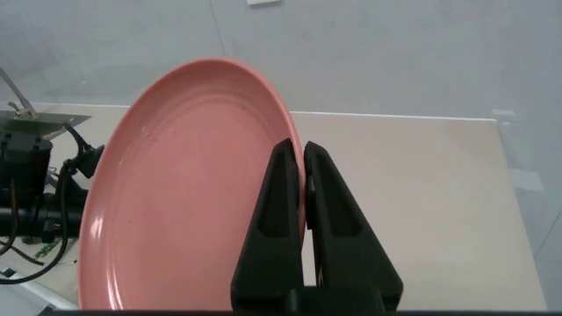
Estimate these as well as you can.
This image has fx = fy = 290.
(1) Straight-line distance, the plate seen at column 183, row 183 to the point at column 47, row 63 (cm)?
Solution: 136.0 cm
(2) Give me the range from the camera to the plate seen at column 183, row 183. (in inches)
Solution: 6.8 in
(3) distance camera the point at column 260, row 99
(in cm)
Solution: 14.3 cm
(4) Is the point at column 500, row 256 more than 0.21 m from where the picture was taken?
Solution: yes
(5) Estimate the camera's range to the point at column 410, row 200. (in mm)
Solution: 452 mm
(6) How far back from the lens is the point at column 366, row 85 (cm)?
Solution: 65.0 cm
